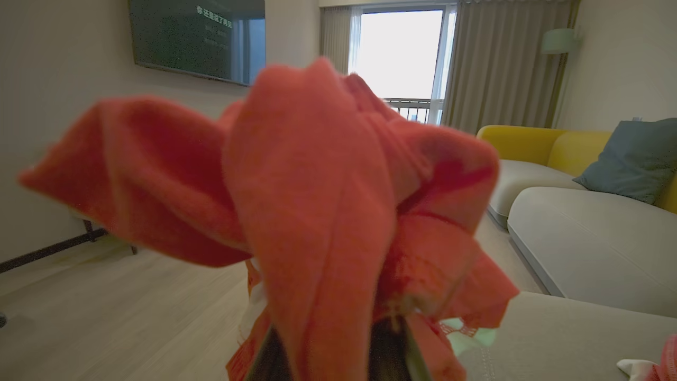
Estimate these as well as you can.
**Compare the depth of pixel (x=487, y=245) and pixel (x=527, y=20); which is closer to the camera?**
pixel (x=487, y=245)

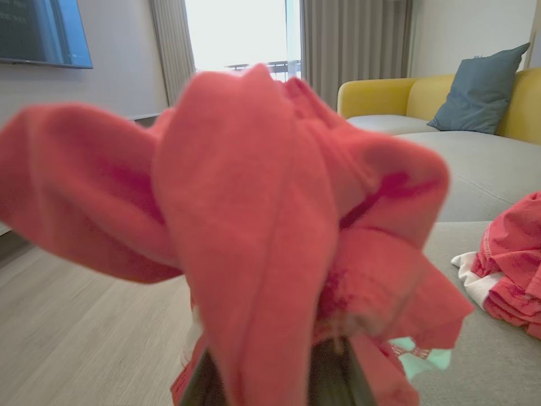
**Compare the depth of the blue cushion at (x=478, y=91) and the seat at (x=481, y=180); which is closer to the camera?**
the seat

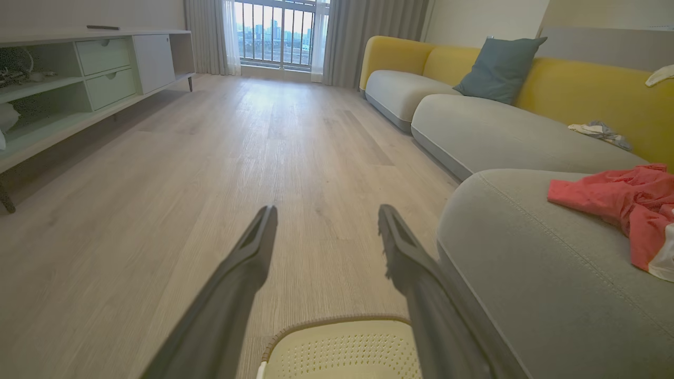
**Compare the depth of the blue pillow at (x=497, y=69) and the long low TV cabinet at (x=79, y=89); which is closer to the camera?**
the long low TV cabinet

